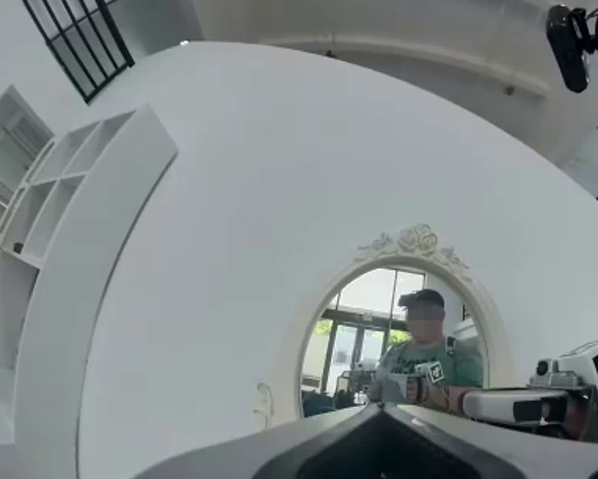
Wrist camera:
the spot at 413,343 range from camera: 0.48 m
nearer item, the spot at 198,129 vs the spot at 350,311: The spot at 350,311
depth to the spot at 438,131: 0.83 m
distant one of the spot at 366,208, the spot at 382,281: The spot at 366,208
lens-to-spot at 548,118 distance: 2.55 m
